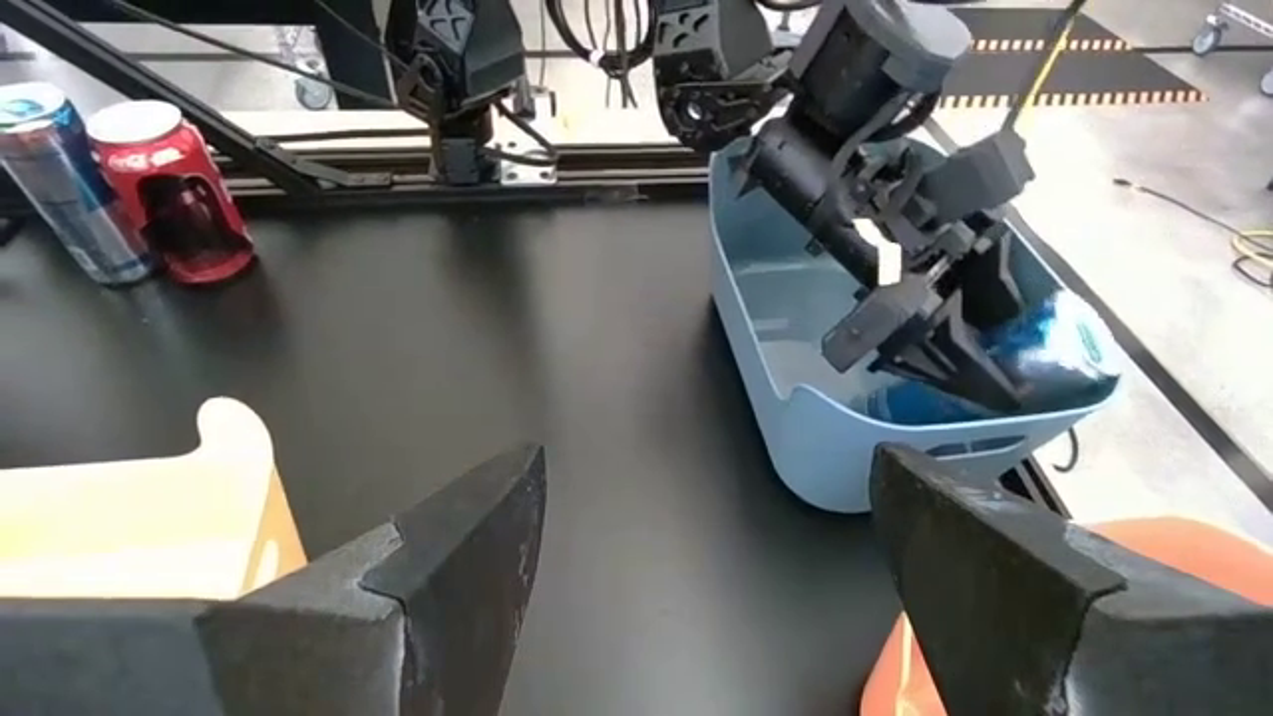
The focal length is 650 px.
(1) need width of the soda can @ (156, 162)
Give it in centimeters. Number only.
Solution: 6.5
